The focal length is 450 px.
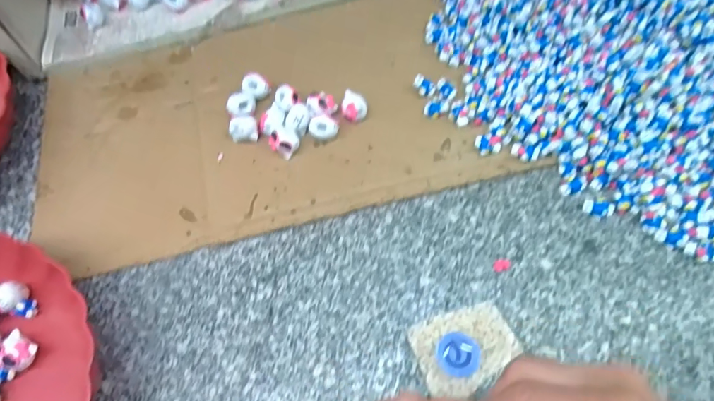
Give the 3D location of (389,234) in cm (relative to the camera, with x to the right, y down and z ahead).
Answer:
(2.7, 2.9, 37.4)

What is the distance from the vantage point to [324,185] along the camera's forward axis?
1.274ft

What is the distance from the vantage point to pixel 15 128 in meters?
0.439

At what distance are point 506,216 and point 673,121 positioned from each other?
15.5 centimetres

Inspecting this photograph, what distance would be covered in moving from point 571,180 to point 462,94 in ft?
0.406

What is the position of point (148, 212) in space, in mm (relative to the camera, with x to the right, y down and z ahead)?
(-180, 11, 386)

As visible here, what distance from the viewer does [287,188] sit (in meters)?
0.390

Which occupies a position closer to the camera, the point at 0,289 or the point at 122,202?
the point at 0,289

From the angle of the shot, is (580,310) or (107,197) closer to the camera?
(580,310)

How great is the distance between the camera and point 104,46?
1.537ft

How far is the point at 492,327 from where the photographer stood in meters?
0.329

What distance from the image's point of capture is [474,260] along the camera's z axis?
0.360m

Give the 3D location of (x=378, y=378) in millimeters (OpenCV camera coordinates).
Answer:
(16, 129, 325)

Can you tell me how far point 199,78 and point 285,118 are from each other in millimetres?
119

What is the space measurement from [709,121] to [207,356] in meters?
0.450

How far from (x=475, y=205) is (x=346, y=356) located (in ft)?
0.538

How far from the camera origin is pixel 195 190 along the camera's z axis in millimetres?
395

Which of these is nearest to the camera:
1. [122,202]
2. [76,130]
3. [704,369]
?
[704,369]

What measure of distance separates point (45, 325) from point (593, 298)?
0.432 m

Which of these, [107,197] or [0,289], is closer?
[0,289]

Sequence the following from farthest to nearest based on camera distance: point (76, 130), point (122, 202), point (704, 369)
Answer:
point (76, 130) > point (122, 202) > point (704, 369)

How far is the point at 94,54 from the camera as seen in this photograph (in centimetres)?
46.6

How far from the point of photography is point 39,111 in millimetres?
453
